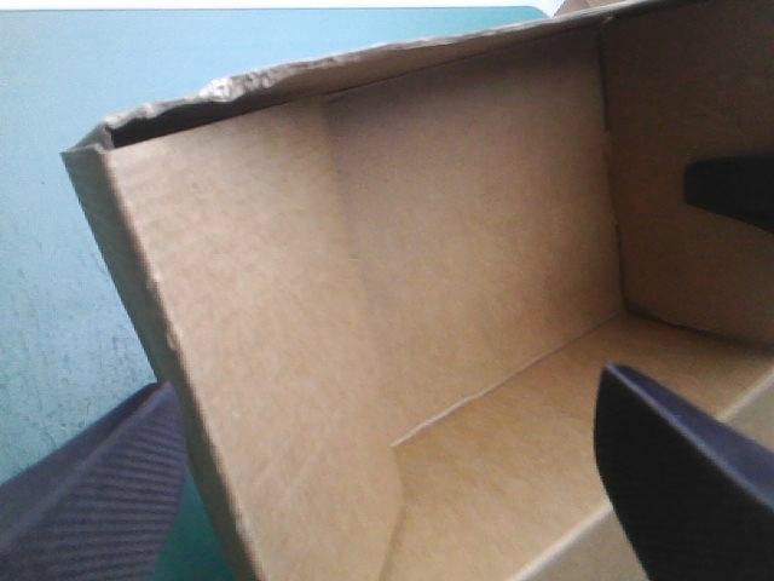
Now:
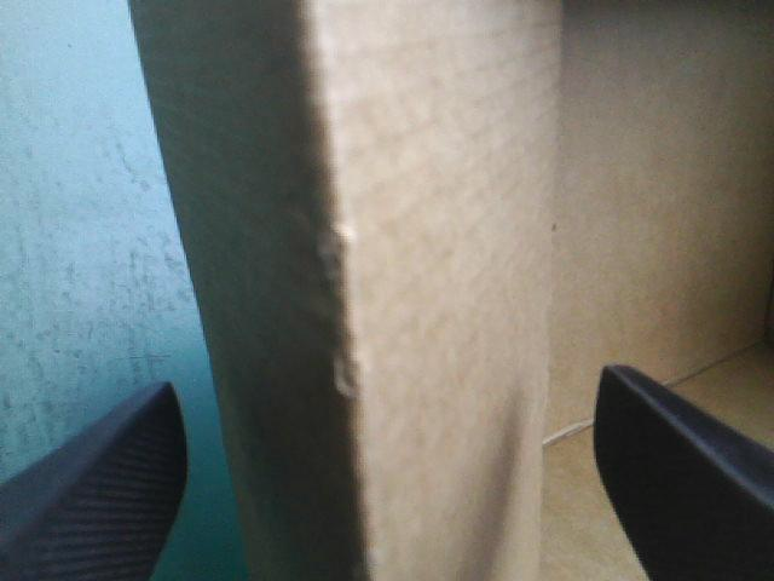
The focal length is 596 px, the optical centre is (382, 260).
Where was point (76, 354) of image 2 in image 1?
[79, 425]
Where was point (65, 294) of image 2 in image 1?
[64, 379]
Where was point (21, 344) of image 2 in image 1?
[35, 423]
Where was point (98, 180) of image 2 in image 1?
[79, 285]
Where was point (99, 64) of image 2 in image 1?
[69, 193]
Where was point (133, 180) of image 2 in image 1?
[108, 280]
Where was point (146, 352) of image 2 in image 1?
hidden
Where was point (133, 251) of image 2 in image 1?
[114, 336]
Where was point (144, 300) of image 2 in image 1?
[128, 374]
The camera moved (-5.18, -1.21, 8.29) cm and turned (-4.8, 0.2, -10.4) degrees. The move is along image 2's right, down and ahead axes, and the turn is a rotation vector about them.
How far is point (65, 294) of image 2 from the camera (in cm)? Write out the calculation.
In image 1: (64, 379)
Lens distortion: small
With the camera's turn undone = (64, 379) rotated by (4.8, -0.2, 10.4) degrees = (53, 269)
Shift in y = 269 − 294 = -25 px
Pixels from centre = 269 − 260 = 9 px
Depth = (focal length × move down − pixels from centre × move ahead) / shift = (596 × (-1.21) − 9 × 8.29) / (-25) = (-721.16 − 74.61) / (-25) = -795.77 / (-25) = 31.8 cm
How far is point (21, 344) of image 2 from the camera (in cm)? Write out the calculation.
In image 1: (35, 423)
Lens distortion: small
With the camera's turn undone = (35, 423) rotated by (4.8, -0.2, 10.4) degrees = (18, 307)
Shift in y = 307 − 344 = -37 px
Pixels from centre = 307 − 260 = 47 px
Depth = (focal length × move down − pixels from centre × move ahead) / shift = (596 × (-1.21) − 47 × 8.29) / (-37) = (-721.16 − 389.63) / (-37) = -1110.79 / (-37) = 30.0 cm
